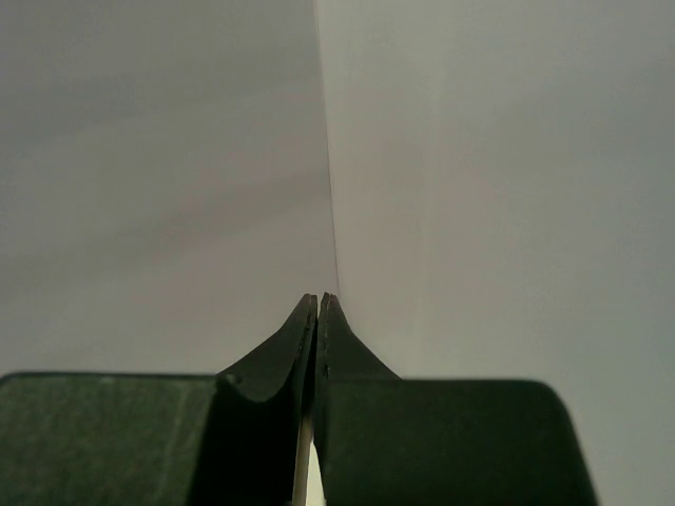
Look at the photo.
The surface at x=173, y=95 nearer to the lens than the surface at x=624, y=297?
No
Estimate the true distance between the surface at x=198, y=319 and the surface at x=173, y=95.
Approx. 36.3 cm
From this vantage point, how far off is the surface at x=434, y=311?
Approx. 52.9 cm
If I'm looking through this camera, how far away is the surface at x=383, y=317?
Approx. 67.8 cm
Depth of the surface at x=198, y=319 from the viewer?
Approx. 70.1 cm
